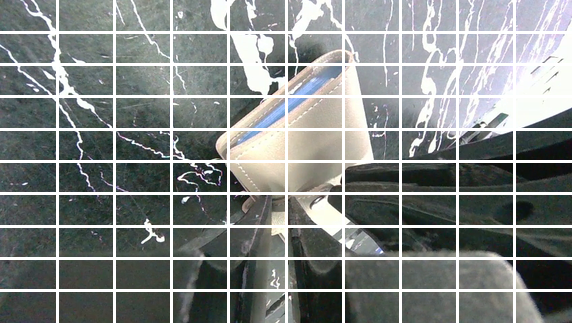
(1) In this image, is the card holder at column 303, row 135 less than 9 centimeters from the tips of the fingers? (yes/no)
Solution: Yes
